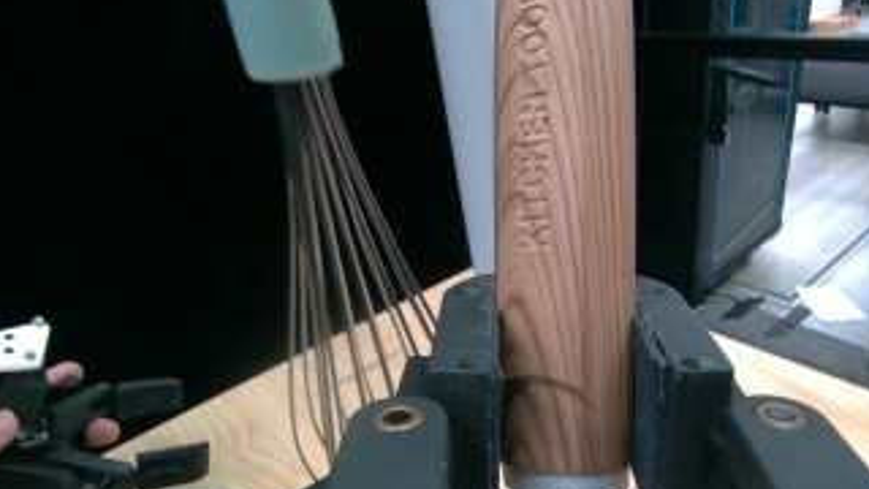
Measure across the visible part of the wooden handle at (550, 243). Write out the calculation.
Real size ~ 2.1 cm
Endpoints: (498, 243), (634, 243)
Size in the image = 634 - 498 = 136 px
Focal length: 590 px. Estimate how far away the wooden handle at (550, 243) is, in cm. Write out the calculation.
Distance = focal length * real size / size in the image = 590 * 2.1 / 136 = 9.1 cm
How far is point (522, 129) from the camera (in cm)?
9.1
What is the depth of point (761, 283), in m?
1.914
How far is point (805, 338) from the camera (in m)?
1.630
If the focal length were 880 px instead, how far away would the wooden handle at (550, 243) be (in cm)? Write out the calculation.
Distance = focal length * real size / size in the image = 880 * 2.1 / 136 = 13.6 cm
